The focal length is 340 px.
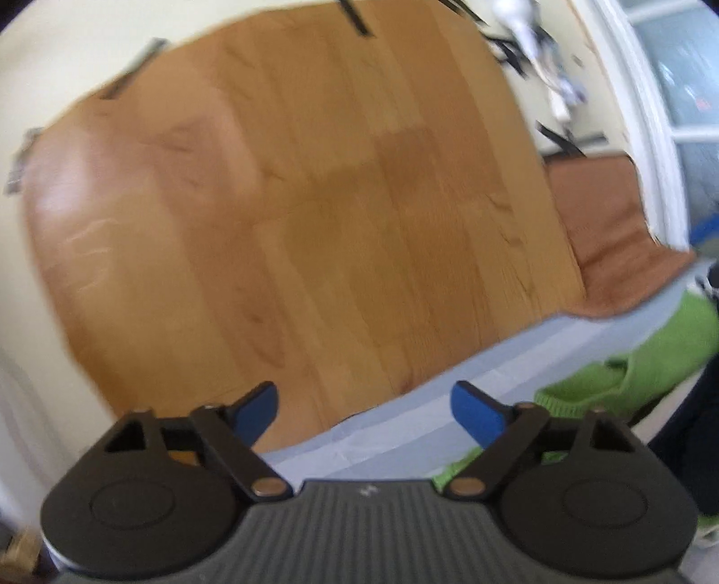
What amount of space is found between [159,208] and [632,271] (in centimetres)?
75.4

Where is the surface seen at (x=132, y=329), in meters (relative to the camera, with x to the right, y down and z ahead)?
(-0.315, 0.027, 0.366)

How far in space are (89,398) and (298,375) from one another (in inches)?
13.68

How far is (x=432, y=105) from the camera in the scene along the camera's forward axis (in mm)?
405

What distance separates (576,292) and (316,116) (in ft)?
1.59

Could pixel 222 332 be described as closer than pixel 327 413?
Yes

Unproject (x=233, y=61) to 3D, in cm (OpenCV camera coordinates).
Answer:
(-17.8, -32.7, 32.7)

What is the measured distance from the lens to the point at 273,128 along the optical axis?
1.192 ft

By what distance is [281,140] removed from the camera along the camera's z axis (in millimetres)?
370

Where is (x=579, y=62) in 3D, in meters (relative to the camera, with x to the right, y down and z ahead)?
(0.446, -0.520, 0.453)

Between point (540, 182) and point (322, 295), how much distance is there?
383mm

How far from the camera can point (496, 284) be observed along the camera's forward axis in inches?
18.77

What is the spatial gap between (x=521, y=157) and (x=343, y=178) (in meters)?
0.28

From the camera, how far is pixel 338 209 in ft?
1.34

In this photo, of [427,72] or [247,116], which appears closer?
[247,116]

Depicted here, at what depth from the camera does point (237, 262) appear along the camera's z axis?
389 millimetres

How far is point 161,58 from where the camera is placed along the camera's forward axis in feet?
0.97

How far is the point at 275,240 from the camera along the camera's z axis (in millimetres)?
396

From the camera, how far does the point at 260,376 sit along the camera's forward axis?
42.8 cm

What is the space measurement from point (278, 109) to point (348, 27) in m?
0.17

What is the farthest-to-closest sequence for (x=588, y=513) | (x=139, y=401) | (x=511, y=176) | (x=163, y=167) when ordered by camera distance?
(x=511, y=176) > (x=139, y=401) > (x=163, y=167) > (x=588, y=513)

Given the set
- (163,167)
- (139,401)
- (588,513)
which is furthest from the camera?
(139,401)
